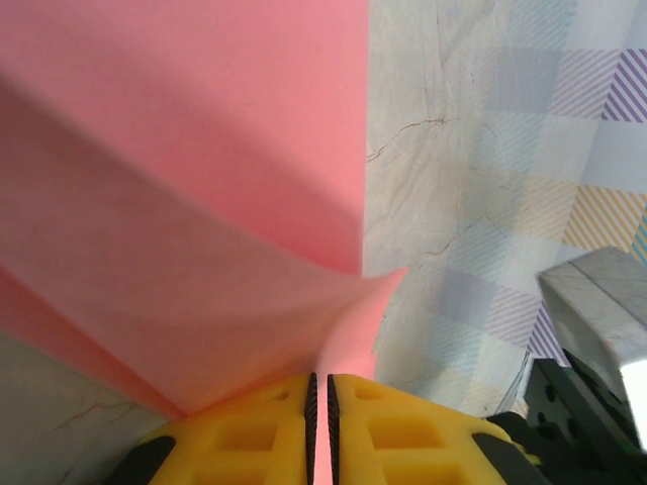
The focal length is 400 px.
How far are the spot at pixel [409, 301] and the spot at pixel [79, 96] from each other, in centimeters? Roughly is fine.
Approximately 12 centimeters.
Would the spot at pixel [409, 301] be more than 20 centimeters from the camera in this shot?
No
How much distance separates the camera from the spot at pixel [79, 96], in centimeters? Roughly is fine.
4 centimeters from the camera.
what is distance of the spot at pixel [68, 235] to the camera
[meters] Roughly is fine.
0.05 meters from the camera.
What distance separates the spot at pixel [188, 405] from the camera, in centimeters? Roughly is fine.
The depth is 7 centimeters.
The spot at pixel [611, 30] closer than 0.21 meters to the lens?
No
